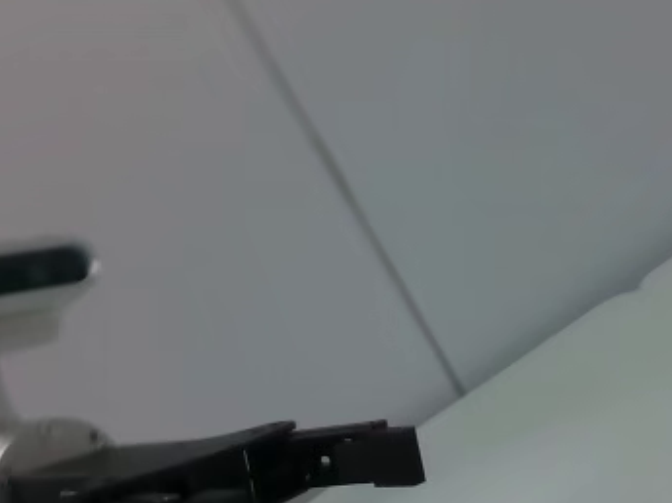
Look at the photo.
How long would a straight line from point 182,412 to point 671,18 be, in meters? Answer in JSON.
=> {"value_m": 0.500}
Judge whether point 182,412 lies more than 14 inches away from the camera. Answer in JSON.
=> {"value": true}
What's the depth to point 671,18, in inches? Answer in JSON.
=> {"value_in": 37.7}
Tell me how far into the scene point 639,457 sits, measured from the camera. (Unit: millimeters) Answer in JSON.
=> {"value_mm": 650}
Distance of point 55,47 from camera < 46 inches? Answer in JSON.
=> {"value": true}
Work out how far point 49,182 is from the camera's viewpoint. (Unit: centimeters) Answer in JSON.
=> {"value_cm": 83.9}
